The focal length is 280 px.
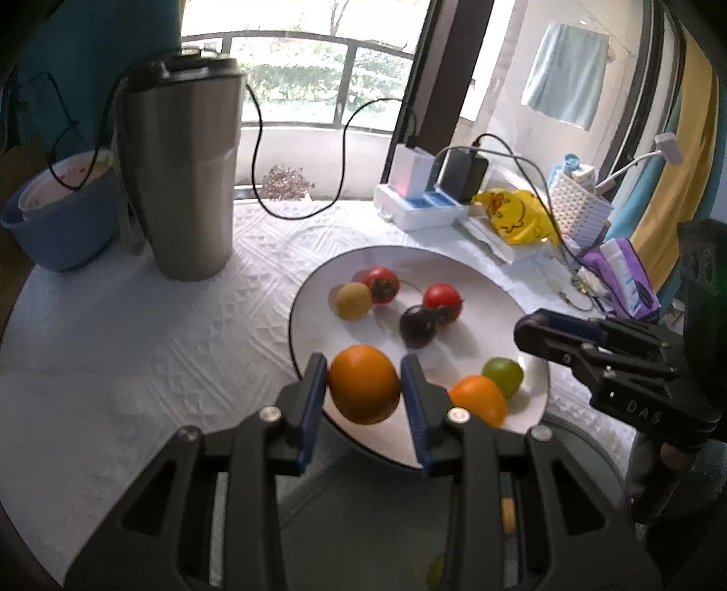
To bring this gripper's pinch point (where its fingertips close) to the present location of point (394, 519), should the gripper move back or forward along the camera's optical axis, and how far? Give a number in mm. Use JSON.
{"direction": "back", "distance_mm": 24}

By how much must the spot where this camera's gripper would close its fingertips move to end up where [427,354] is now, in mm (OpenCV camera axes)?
(45, 7, 53)

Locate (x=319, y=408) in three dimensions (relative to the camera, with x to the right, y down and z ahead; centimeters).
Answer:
(-1.5, 4.2, 9.4)

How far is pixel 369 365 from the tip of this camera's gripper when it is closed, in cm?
1.8

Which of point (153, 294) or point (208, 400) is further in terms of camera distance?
point (153, 294)

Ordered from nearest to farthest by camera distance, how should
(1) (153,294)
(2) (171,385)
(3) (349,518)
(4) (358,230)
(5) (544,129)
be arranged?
1. (3) (349,518)
2. (2) (171,385)
3. (1) (153,294)
4. (4) (358,230)
5. (5) (544,129)

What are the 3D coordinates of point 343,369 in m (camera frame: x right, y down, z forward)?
(-0.008, 0.032, 0.114)

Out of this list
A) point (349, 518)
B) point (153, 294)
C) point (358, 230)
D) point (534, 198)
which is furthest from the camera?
point (534, 198)

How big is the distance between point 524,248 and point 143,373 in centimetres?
39.6

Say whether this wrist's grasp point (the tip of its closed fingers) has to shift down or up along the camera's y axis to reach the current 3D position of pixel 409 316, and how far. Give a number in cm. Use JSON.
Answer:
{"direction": "up", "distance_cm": 2.1}

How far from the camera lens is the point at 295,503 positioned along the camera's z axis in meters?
0.105

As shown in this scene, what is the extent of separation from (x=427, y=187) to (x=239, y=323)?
28.2cm

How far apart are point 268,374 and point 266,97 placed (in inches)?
70.95

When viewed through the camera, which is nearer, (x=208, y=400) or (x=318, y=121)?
(x=208, y=400)

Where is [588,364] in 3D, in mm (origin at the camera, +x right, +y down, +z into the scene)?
(116, 37, 104)

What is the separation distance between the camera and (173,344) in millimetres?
151

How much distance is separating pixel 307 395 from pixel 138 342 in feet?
0.466

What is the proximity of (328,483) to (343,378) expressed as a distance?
0.062 meters

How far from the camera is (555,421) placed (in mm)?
159

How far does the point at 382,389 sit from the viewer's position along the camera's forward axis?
0.110 meters

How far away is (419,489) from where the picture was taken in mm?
121

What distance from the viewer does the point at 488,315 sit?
0.212 m

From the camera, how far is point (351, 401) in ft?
0.357

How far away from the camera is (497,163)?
6.156 ft

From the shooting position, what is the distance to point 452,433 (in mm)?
73

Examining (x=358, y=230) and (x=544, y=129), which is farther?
(x=544, y=129)

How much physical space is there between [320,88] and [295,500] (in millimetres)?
1946
